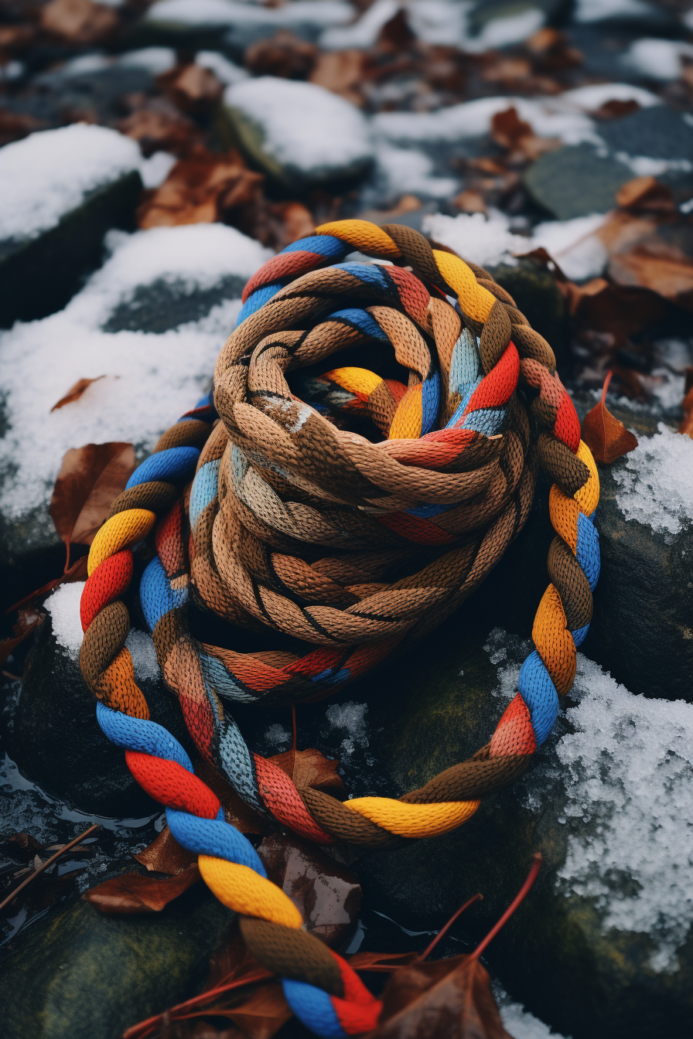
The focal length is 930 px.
Measure how far the fallen leaf at <314, 887> and the rock at <298, 132> are from each other. Measure in meters. No need to be exact.
0.63 m

Could you estimate how far the climbing rope at <342, 550> is from the camera (meters)? No need to be exact.
0.49 m

Camera-to-rock at <298, 132> range (meters)? No need to be exact.
0.81 m

What is the distance between the camera and the fallen leaf at <314, 887> (meters)? No need to be exact.
0.45 m

Are the camera and point <174, 891> separated by more than 1 m? True or false?
False

